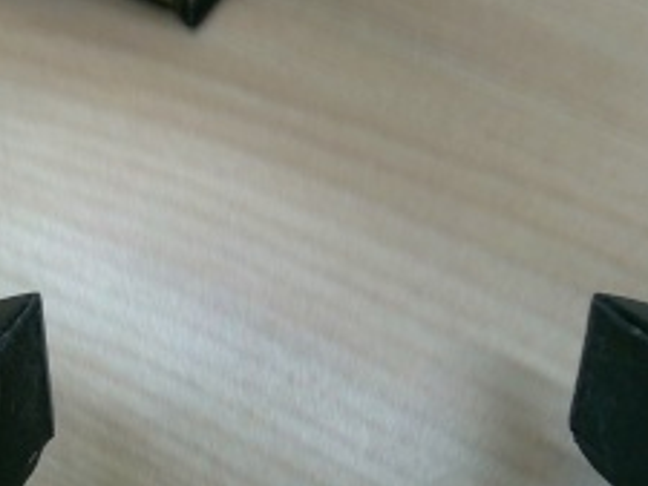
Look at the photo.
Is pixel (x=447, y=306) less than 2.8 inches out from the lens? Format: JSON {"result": false}
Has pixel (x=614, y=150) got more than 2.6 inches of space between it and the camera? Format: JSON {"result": true}
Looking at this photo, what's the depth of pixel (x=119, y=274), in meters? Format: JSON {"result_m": 0.124}
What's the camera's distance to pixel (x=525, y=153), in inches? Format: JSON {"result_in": 5.5}
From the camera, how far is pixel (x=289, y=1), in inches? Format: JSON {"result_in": 6.1}
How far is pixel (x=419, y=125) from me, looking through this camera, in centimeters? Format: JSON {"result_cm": 14.1}
